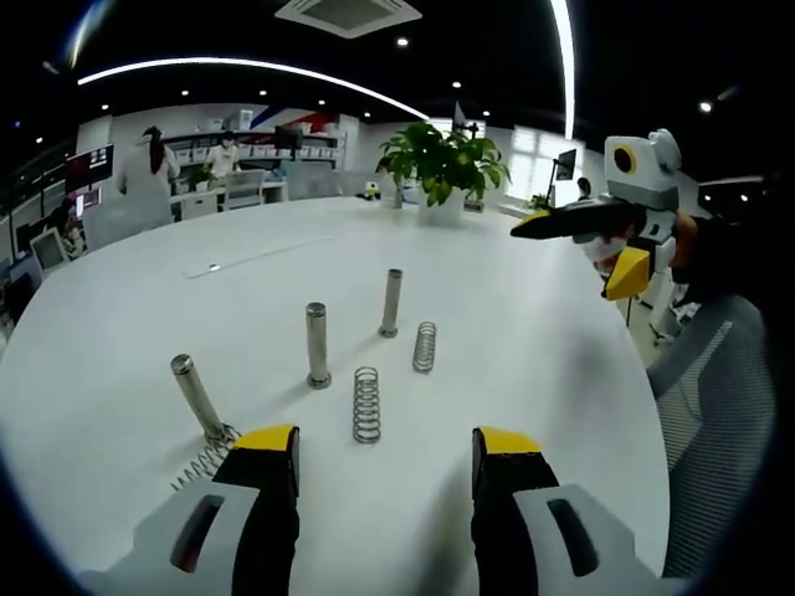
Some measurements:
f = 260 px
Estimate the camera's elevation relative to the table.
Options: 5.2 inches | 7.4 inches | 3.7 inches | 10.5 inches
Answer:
5.2 inches
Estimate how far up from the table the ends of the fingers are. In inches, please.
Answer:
1.0 inches
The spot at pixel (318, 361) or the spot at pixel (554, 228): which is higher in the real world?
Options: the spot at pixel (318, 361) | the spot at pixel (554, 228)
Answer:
the spot at pixel (554, 228)
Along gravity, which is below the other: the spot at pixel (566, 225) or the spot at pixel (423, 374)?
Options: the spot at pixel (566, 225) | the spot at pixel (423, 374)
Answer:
the spot at pixel (423, 374)
